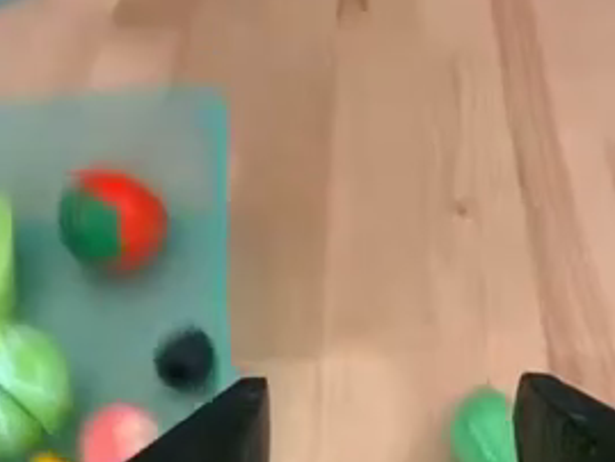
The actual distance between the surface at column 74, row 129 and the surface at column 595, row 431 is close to 0.366 m.
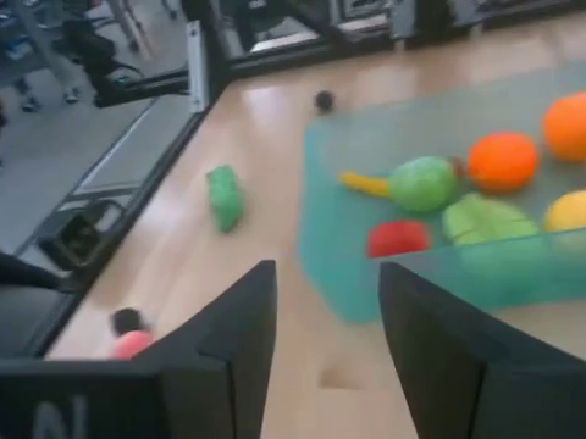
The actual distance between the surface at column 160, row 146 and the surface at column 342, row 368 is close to 2.606 m.
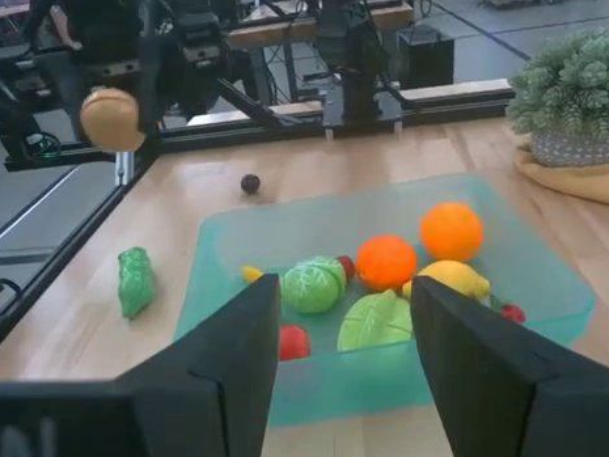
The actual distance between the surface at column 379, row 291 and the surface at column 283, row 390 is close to 0.137 m.
